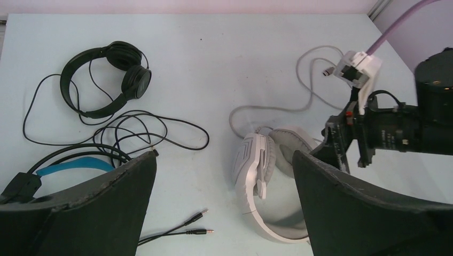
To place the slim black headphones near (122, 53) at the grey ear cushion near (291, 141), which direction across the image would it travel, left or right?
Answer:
right
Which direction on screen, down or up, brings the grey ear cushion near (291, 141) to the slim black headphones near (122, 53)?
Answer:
up
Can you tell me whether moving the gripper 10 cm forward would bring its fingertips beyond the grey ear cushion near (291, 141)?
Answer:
no
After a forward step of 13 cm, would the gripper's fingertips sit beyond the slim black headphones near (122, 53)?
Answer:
no
